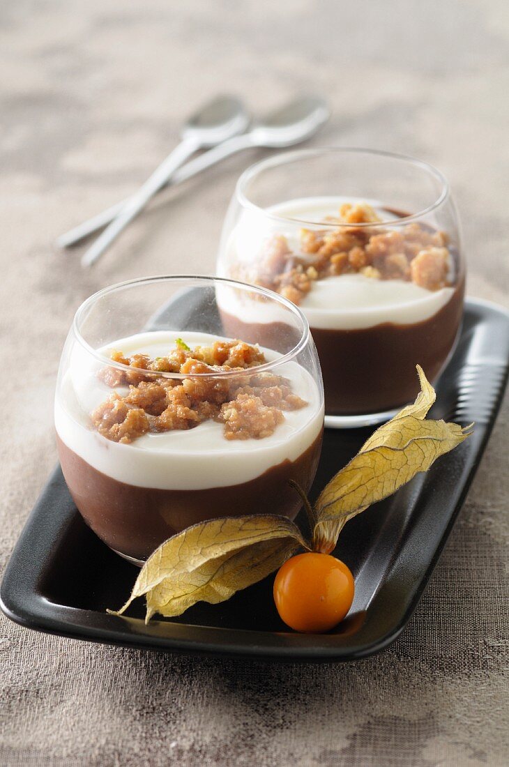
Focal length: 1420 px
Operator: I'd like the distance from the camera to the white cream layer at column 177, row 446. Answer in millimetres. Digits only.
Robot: 362
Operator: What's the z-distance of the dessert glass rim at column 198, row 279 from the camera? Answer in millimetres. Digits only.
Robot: 414
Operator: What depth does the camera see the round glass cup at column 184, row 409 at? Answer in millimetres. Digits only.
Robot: 362
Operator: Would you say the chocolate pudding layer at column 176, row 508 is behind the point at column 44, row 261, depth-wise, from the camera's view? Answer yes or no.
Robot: No.
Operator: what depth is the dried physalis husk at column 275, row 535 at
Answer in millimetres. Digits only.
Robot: 366
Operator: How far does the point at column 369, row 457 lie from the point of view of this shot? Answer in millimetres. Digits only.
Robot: 377
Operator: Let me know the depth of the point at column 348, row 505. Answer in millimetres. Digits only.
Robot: 377
